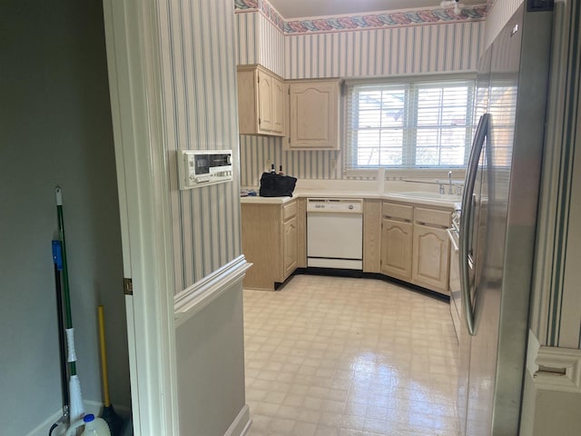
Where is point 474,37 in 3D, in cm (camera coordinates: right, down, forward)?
(183, -180, 422)

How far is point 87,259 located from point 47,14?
1.07 meters

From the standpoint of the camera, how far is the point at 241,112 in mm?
3979

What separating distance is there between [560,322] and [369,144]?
3889 millimetres

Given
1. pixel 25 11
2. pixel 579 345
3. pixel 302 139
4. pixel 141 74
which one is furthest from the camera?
pixel 302 139

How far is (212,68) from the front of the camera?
5.47ft

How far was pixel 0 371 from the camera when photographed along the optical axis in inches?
72.0

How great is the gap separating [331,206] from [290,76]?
5.13ft

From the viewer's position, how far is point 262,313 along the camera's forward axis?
349 cm

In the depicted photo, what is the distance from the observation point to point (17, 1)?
179 centimetres

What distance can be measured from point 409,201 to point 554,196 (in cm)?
293

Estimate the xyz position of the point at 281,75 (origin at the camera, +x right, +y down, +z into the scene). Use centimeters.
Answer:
(-9, -156, 465)

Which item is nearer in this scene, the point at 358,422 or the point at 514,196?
the point at 514,196

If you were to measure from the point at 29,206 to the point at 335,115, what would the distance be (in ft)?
10.7

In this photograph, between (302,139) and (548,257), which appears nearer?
(548,257)

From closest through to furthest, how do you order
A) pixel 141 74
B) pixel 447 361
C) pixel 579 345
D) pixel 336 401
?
pixel 579 345 → pixel 141 74 → pixel 336 401 → pixel 447 361

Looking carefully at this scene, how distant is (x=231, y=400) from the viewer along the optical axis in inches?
75.9

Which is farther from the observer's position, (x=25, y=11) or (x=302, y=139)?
(x=302, y=139)

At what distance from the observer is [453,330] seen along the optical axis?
3150mm

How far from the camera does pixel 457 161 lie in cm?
450

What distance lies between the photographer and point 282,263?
4.07 metres

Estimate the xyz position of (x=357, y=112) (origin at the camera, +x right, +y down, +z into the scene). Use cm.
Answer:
(75, -119, 476)

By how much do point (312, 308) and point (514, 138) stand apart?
273cm
